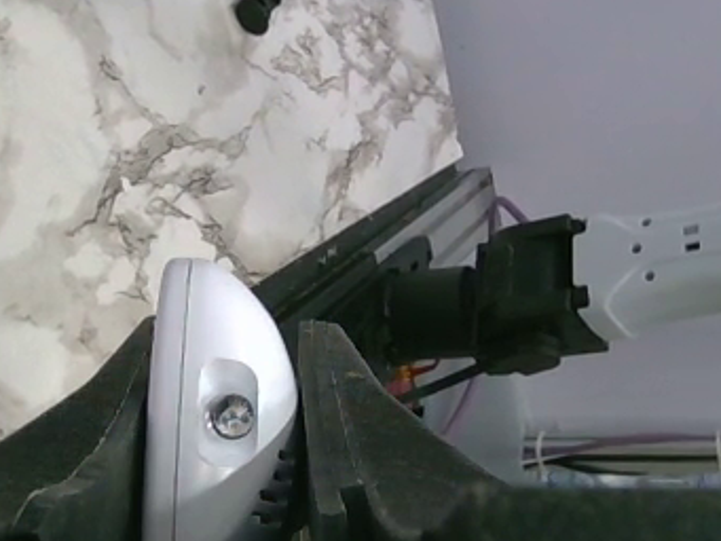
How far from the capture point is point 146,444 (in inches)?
3.85

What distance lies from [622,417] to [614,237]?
1.399 ft

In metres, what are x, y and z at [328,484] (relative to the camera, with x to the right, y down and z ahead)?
(-0.003, 0.020, 0.079)

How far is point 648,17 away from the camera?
737 millimetres

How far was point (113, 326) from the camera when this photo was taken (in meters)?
0.343

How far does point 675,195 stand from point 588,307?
341 mm

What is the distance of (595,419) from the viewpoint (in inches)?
34.39

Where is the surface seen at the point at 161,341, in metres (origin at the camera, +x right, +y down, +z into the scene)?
(-0.025, 0.009, 0.101)

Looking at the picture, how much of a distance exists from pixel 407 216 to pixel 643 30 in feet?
0.940

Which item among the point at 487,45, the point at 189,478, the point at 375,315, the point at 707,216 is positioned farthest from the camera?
the point at 487,45

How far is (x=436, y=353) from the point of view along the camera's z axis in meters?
0.565

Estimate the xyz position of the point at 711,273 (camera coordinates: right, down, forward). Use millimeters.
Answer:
(185, 1, 455)

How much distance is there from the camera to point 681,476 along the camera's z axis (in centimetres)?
82.5

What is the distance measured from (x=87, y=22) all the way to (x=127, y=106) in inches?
1.60

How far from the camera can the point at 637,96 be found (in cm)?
76.1

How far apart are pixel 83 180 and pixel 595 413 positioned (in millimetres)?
668

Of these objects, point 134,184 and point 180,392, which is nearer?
point 180,392

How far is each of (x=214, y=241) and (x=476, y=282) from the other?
0.196 meters

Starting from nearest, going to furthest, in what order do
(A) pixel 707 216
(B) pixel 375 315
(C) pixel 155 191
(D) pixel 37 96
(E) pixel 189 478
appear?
(E) pixel 189 478 → (D) pixel 37 96 → (C) pixel 155 191 → (A) pixel 707 216 → (B) pixel 375 315

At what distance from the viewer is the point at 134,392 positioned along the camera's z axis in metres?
0.106

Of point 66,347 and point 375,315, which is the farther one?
point 375,315

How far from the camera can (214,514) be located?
0.095 meters

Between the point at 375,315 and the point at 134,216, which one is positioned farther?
the point at 375,315
